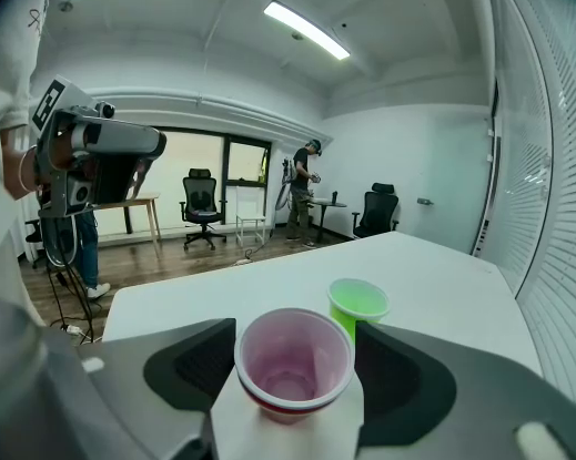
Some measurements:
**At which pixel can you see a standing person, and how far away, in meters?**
(x=302, y=192), 2.72 meters

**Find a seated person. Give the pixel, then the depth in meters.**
seated person not found

